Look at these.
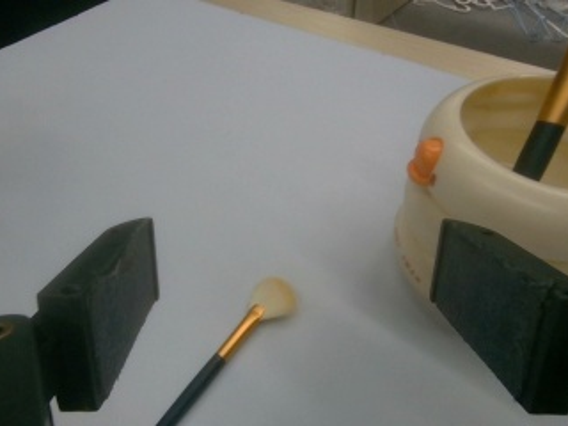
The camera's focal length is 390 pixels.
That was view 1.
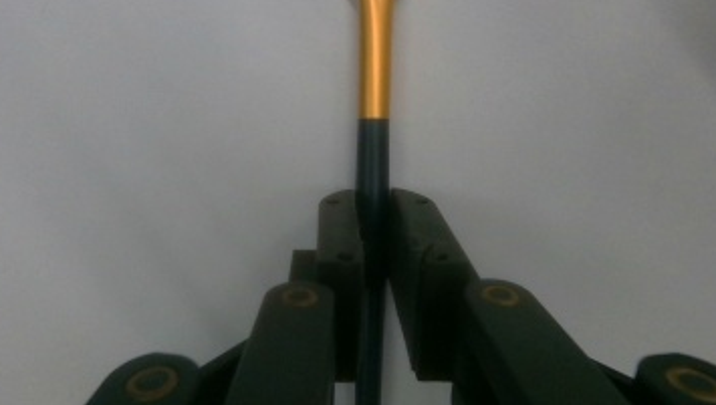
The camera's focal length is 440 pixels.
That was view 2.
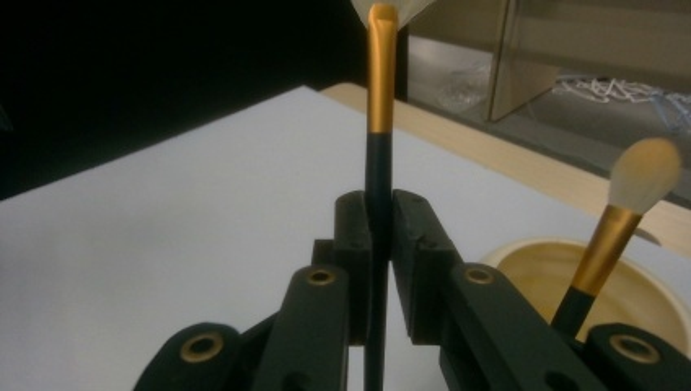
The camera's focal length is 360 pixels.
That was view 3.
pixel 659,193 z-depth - 165 millimetres
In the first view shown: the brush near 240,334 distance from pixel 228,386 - 27 millimetres
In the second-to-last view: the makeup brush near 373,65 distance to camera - 99 millimetres
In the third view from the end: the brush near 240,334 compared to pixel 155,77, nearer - the brush near 240,334
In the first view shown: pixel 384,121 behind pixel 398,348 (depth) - 133 millimetres
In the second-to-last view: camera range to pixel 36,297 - 116 millimetres
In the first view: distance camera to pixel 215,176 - 302 millimetres
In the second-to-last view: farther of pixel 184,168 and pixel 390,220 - pixel 184,168
